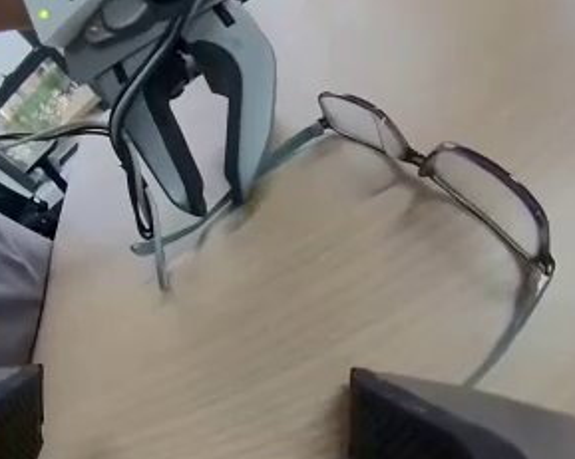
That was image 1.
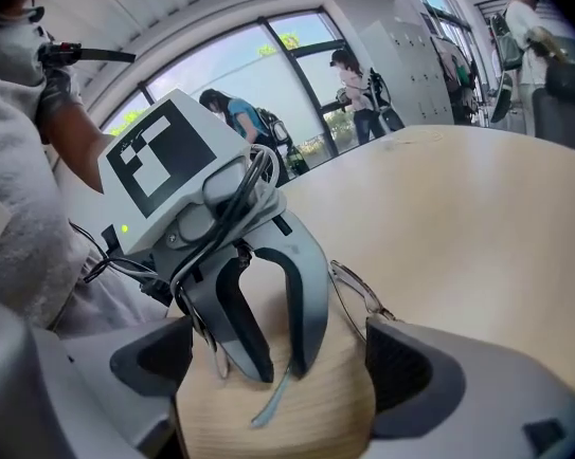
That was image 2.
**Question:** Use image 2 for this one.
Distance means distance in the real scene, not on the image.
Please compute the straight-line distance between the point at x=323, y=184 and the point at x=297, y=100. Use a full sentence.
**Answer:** In the real scene, the point at x=323, y=184 and the point at x=297, y=100 are separated by 79.8 inches, point to point.

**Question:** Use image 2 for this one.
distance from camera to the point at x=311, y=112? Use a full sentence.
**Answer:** The range from the camera to the point at x=311, y=112 is 72.8 inches.

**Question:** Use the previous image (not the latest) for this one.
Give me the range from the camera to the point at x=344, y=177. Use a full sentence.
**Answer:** The distance between the lens and the point at x=344, y=177 is 6.5 inches.

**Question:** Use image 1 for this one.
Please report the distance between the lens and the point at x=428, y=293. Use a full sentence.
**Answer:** The estimated depth of the point at x=428, y=293 from the camera is 4.6 inches.

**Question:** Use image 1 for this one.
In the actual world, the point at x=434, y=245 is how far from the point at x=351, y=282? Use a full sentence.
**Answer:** The vector from the point at x=434, y=245 to the point at x=351, y=282 has a length of 1.5 inches.

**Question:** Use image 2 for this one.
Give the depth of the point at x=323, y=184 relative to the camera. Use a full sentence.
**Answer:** The point at x=323, y=184 has a depth from the camera of 15.6 inches.

